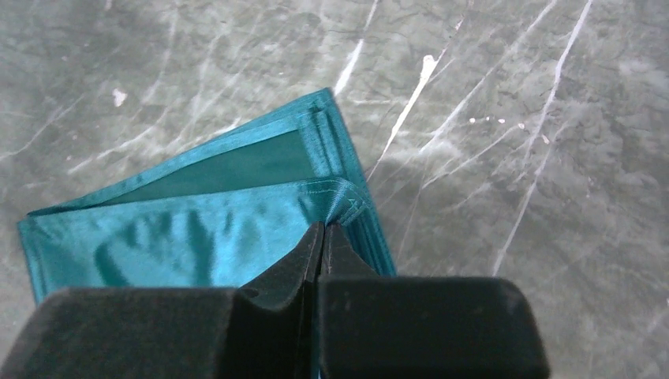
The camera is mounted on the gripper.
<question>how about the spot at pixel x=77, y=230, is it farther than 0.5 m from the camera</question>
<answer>no</answer>
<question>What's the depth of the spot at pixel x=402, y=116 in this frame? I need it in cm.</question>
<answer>17.7 cm</answer>
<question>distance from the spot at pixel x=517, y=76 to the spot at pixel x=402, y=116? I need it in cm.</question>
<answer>5.6 cm</answer>
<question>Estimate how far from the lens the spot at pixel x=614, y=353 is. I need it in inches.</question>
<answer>5.8 in</answer>
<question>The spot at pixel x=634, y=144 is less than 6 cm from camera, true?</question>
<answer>no</answer>
